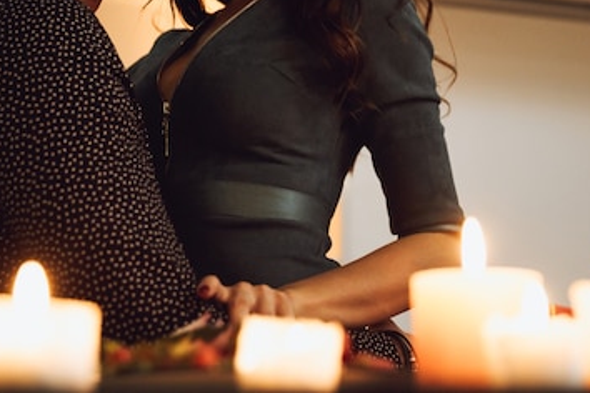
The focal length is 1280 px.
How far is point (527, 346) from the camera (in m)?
0.528
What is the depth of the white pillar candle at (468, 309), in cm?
65.3
